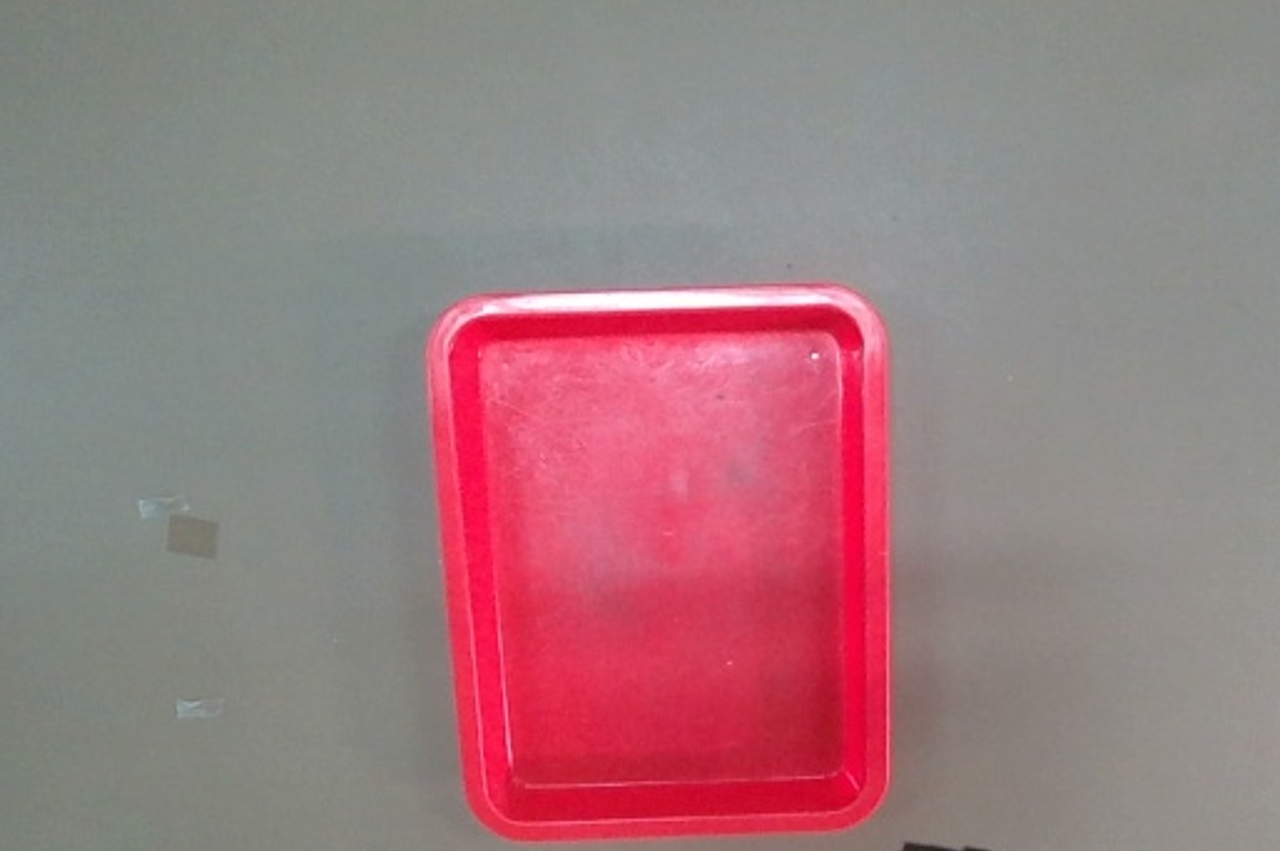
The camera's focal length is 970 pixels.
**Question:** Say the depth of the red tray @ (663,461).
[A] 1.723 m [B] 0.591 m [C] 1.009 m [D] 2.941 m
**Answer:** B

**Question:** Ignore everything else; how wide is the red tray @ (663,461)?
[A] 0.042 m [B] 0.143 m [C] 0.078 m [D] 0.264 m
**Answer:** D

